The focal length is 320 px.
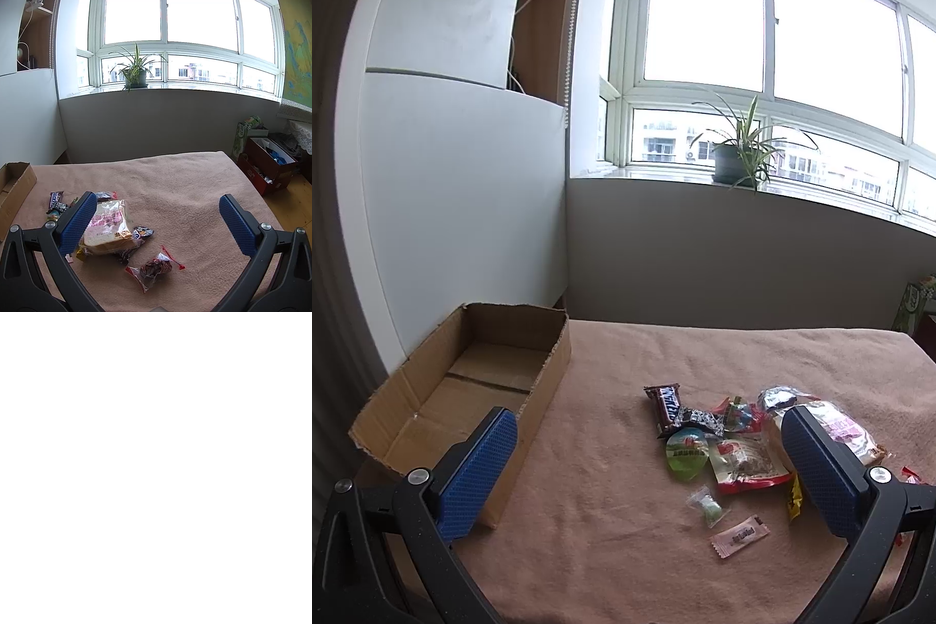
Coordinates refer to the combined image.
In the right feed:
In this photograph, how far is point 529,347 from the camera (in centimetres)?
41.4

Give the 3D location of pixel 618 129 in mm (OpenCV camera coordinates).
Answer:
(-44, -866, 1315)

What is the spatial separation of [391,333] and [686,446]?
33.3 cm

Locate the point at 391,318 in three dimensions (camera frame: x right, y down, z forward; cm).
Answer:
(-26.4, 0.6, 28.6)

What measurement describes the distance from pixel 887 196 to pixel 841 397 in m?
1.664

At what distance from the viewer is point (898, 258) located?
0.692 metres

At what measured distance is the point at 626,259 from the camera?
857 mm

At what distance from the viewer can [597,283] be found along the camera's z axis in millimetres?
907

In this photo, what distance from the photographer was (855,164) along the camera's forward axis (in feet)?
3.891

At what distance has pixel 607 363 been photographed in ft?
1.303

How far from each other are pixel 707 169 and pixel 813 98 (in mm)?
723

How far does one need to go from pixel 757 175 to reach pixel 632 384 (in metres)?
0.598

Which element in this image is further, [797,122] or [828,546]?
[797,122]

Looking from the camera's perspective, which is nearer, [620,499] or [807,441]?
[807,441]

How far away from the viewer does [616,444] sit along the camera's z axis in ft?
0.949

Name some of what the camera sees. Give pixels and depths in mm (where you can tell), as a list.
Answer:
- pink cloth-covered table (646, 351): 418 mm
- empty cardboard box (472, 382): 353 mm
- white cabinet (462, 182): 384 mm
- red nut packet (746, 463): 245 mm
- clear green candy (709, 506)
- green jelly cup (685, 453): 261 mm

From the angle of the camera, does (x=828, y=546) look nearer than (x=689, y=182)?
Yes

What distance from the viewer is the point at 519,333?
40.8 centimetres
